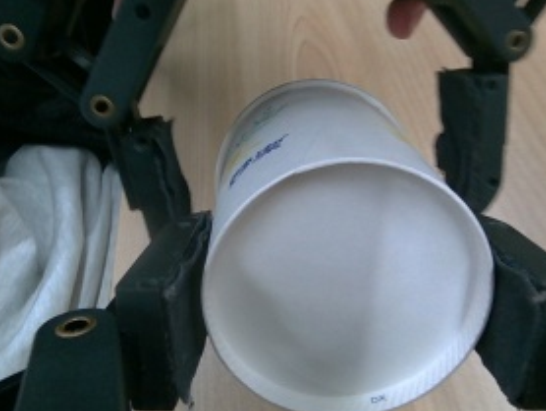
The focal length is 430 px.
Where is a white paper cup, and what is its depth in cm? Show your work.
Pixel: (348, 272)
Edges: (216, 349), (434, 170)
Span in pixels = sqrt((434 - 216)**2 + (349 - 170)**2) = 282 px
Physical span ~ 4.9 cm
Distance = focal length * physical span / span in pixels = 430 * 4.9 / 282 = 7.5 cm
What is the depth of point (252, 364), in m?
0.080
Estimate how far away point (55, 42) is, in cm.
10.5
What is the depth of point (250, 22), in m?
0.321
